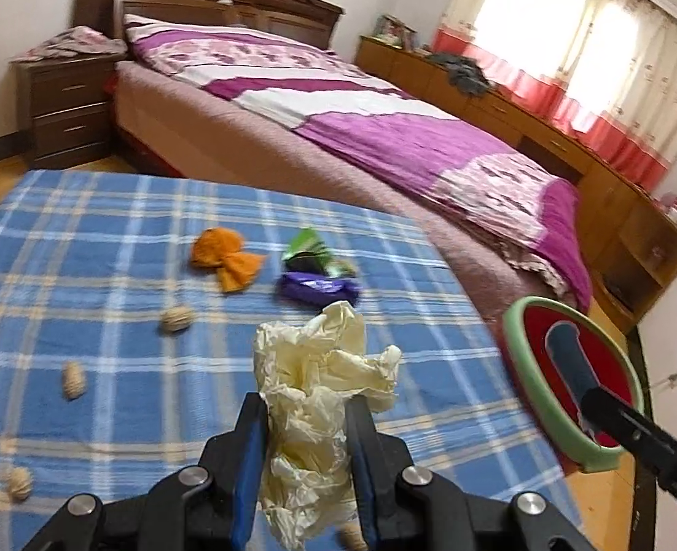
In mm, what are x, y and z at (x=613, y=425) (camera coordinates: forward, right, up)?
(138, 137, -68)

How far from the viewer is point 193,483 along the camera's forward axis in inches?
2.66

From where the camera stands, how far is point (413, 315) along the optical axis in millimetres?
390

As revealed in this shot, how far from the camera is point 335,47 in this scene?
2921 mm

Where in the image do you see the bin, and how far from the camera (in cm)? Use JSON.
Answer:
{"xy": [531, 369], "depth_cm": 34.2}

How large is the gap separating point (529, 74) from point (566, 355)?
3525 millimetres

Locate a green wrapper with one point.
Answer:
[309,249]

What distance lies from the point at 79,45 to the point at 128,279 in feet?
5.180

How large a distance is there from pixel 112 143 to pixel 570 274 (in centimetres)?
184.6

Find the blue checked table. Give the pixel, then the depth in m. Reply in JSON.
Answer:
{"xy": [70, 332], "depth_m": 0.228}

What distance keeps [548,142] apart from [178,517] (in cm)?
325.8

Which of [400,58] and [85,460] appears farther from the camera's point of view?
[400,58]

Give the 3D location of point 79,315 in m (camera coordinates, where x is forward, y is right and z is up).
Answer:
(0.242, -0.200, -0.027)

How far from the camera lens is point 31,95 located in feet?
3.256

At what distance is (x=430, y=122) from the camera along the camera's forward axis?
1670 millimetres

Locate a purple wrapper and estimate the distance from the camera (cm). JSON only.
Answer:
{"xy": [319, 289], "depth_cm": 33.7}

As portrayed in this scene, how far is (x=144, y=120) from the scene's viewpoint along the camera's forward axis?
4.148 feet

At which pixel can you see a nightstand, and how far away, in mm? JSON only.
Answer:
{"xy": [64, 104], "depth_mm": 1154}

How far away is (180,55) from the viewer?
4.427 feet

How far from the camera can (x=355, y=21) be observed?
9.470ft

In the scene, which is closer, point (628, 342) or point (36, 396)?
point (36, 396)

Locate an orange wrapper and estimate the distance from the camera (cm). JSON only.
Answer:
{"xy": [226, 261], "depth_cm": 33.1}

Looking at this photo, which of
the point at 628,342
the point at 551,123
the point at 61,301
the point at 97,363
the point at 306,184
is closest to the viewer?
the point at 97,363
